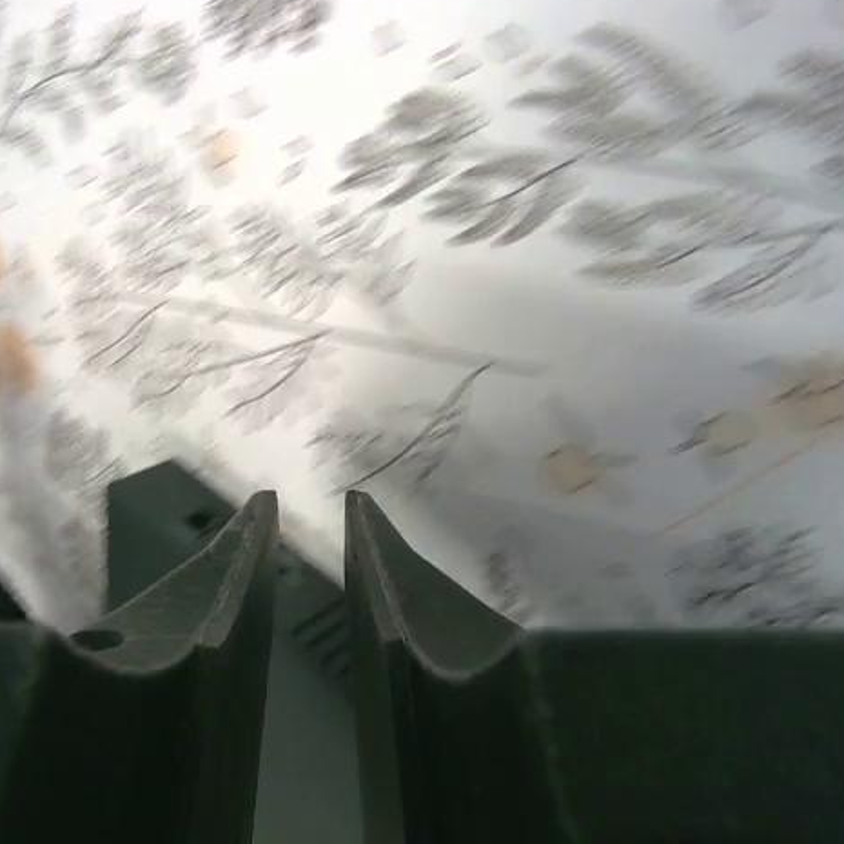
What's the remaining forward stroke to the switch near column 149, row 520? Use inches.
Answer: Roughly 0.8 in.
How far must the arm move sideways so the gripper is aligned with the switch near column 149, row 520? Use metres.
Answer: That's 0.044 m to the left.
